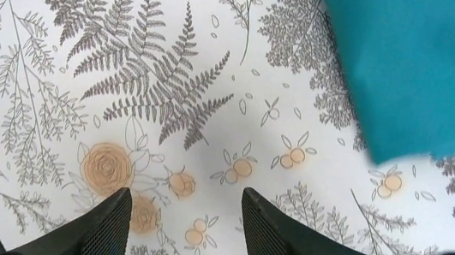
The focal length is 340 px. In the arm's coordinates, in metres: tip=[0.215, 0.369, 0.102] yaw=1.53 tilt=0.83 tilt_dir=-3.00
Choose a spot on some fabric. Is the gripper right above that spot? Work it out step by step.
Fabric: pixel (54, 47)
Where the gripper would land: (212, 172)
Offset right in the image ≈ -0.118 m
Offset up in the image ≈ 0.091 m
Image right, in the arm's axes = (cos(yaw), sin(yaw)) = (cos(1.53), sin(1.53)) = (0.041, 0.999)
Image up, in the arm's axes = (-sin(yaw), cos(yaw)) = (-0.999, 0.041)
Move = offset right × image right + offset up × image up = -0.118 × (0.041, 0.999) + 0.091 × (-0.999, 0.041) = (-0.096, -0.114) m
New position = tip + move = (0.215, 0.369) + (-0.096, -0.114) = (0.119, 0.255) m
Distance to move = √((-0.096)² + (-0.114)²) = 0.149 m
Lined up (within 0.02 m)? 0.149 ≥ 0.02, so no
